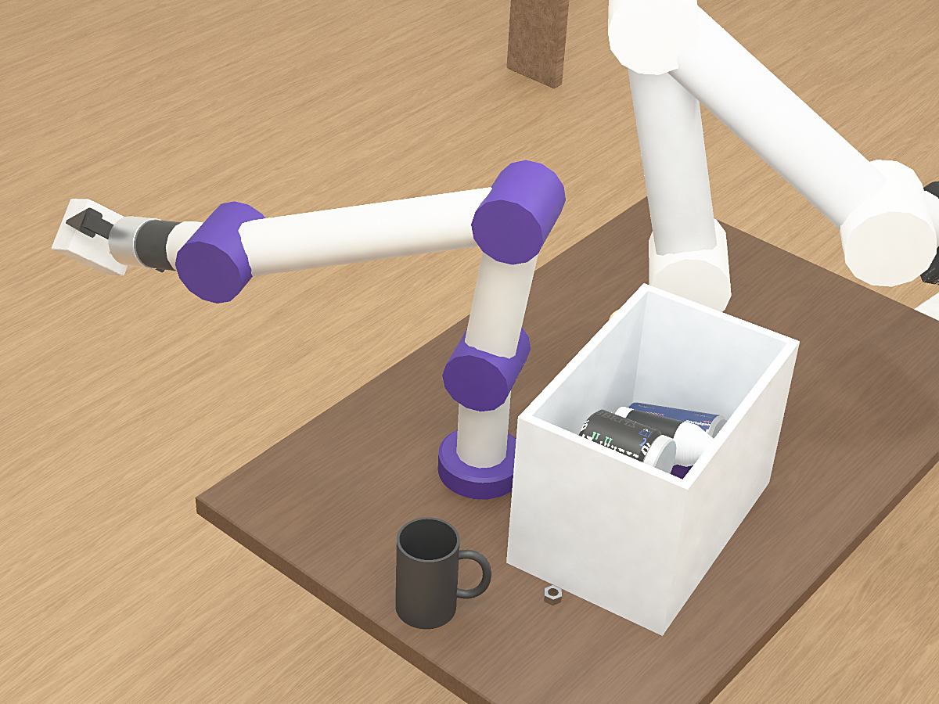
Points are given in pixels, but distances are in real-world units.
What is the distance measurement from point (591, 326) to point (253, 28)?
8.403 feet

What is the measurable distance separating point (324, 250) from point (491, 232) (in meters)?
0.183

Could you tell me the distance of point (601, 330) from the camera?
5.892ft

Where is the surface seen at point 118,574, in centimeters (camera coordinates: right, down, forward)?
(-61.9, 39.3, 276.1)

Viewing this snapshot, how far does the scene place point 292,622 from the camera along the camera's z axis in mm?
2690

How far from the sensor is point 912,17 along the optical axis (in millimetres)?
4676

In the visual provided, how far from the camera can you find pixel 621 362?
187.3 centimetres

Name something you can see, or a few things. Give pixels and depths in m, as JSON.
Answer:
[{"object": "nut", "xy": [552, 598], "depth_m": 1.748}]

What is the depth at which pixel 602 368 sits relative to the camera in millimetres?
1818

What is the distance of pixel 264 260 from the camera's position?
1696 millimetres

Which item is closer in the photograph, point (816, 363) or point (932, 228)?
point (932, 228)

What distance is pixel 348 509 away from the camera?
1862 mm

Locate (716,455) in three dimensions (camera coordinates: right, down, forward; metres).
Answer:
(0.259, 0.109, 1.644)

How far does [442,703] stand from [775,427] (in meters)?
0.958

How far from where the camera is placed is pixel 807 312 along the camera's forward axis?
7.270 ft

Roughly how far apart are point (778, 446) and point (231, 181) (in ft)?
6.962

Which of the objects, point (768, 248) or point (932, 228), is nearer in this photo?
point (932, 228)

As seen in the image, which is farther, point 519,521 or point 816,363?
point 816,363
